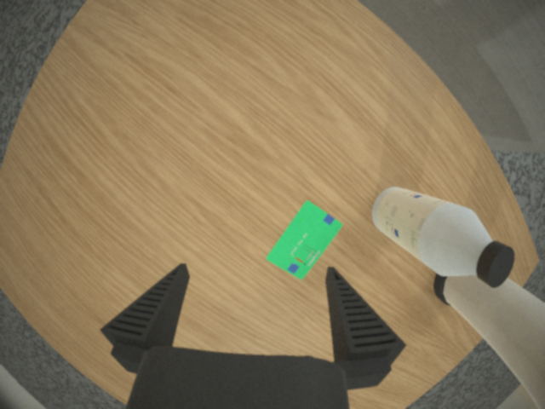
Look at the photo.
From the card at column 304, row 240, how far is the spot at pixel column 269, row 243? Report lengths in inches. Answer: Somewhere around 1.6 inches.
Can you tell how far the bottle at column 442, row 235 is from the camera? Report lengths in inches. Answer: Roughly 6.3 inches from the viewpoint.
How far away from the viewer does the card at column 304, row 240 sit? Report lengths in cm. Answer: The card at column 304, row 240 sits about 29.4 centimetres away.
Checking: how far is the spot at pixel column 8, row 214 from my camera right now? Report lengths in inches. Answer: Around 11.2 inches.
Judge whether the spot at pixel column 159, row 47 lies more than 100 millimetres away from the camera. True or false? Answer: True
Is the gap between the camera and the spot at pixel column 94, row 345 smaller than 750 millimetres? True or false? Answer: True
